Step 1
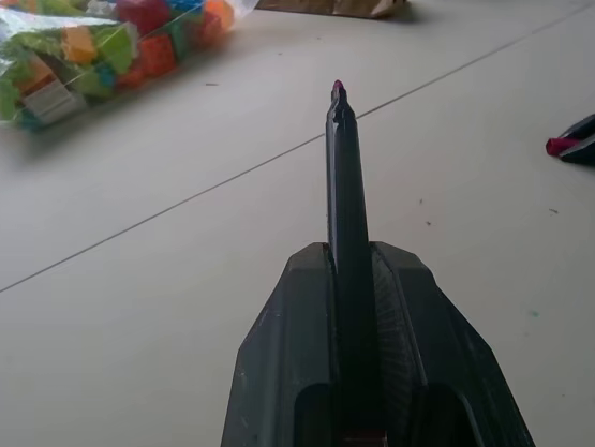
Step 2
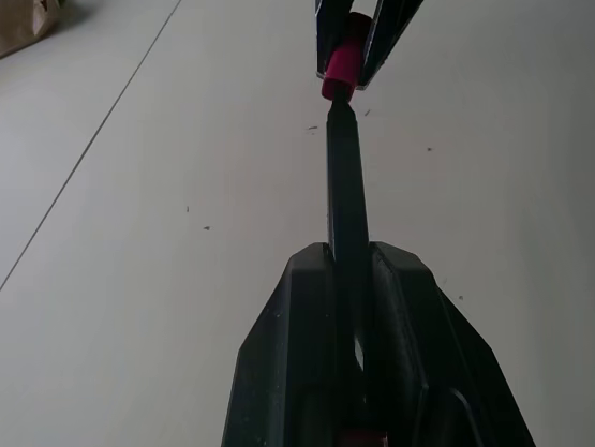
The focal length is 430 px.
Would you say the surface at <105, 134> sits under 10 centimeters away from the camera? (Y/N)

N.

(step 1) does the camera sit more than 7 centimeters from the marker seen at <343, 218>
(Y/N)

Y.

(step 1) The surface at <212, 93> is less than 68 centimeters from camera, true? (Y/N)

Y.

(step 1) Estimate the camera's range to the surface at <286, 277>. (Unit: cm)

7.9

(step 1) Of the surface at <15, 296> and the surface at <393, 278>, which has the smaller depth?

surface at <393, 278>

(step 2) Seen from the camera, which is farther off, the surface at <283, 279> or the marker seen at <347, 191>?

marker seen at <347, 191>

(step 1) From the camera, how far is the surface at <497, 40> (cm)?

44.0

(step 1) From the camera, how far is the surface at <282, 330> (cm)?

6.7

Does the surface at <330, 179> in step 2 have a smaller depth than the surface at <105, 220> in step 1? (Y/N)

Y.

